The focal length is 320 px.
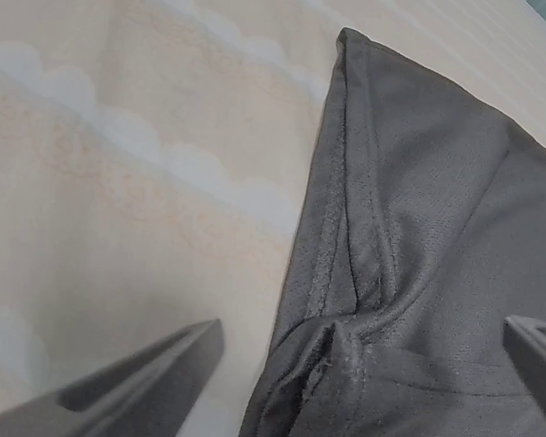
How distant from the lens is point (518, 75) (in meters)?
0.304

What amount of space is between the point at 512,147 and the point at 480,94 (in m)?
0.061

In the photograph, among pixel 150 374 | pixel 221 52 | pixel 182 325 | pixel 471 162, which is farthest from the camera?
pixel 471 162

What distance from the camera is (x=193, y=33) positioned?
5.68 inches

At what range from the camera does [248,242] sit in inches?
4.68

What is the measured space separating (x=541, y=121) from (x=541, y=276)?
0.227 m

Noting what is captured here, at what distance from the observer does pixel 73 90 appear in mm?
113

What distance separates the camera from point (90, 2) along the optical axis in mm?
129

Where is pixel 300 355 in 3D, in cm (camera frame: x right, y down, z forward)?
(0.7, 4.6, 10.7)

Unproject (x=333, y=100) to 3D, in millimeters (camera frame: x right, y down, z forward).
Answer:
(29, -61, 158)

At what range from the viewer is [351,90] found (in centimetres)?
16.2

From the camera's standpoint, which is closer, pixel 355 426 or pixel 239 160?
pixel 355 426

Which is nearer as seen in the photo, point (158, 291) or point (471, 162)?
point (158, 291)

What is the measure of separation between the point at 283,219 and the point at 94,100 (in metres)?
0.085

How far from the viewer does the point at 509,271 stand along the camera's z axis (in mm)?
155

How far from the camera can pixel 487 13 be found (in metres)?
0.375

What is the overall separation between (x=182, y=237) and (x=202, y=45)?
0.093m

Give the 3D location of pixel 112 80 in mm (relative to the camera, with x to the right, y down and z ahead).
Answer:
(-66, -51, 120)

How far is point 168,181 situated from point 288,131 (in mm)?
58

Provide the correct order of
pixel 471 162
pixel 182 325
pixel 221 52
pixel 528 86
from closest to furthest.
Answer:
pixel 182 325 → pixel 221 52 → pixel 471 162 → pixel 528 86

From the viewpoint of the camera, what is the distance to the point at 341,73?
0.169 meters

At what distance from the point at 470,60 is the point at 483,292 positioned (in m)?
0.241

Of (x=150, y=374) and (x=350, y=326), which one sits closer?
(x=150, y=374)
